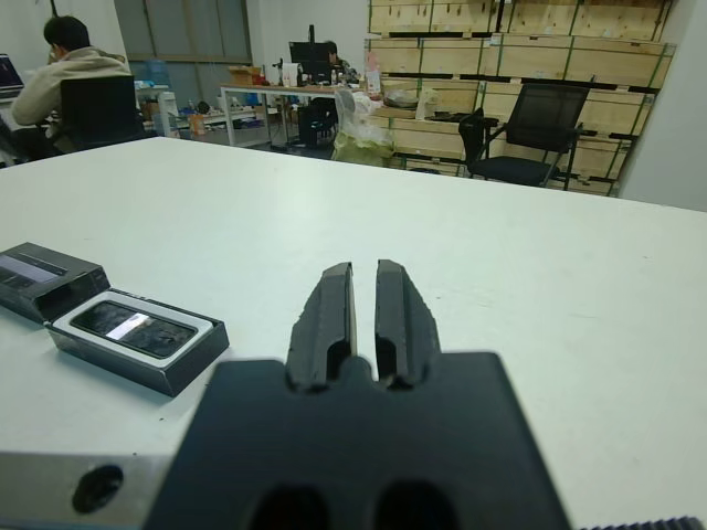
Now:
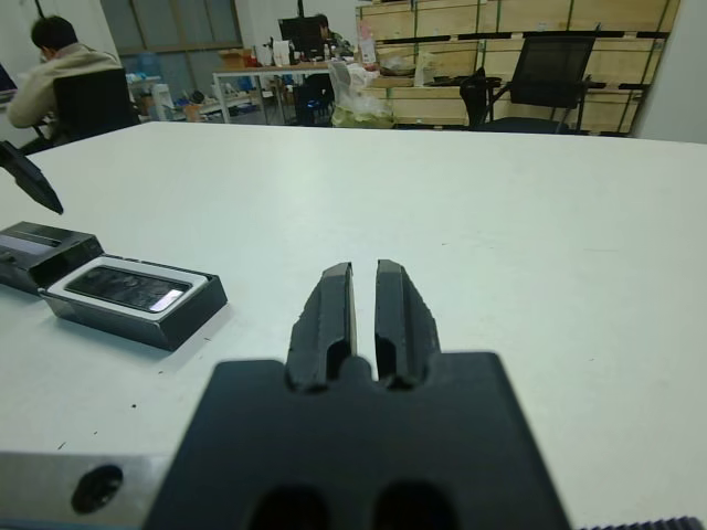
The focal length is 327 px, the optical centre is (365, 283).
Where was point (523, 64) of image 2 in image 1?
[519, 108]
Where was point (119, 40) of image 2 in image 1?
[130, 46]
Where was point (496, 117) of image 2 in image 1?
[491, 155]
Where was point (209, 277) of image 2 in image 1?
[214, 323]
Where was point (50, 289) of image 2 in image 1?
[55, 323]
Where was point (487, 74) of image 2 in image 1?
[486, 114]
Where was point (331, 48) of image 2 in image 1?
[339, 74]
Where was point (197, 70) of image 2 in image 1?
[204, 81]
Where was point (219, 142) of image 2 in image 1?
[225, 167]
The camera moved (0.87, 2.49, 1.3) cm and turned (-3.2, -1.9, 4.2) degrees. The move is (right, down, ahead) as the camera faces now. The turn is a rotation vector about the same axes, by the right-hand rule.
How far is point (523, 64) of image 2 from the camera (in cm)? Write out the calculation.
Match in image 1: (519, 108)
Lens distortion: small
Corrected for the turn = (519, 108) rotated by (3.2, 1.9, -4.2) degrees = (523, 69)
Parallax in y = 69 − 64 = 5 px, too small to triangulate
Depth ≈ 205.8 cm
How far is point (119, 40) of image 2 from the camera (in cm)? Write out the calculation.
Match in image 1: (130, 46)
Lens distortion: too large to triangulate
Depth ≈ 360.9 cm
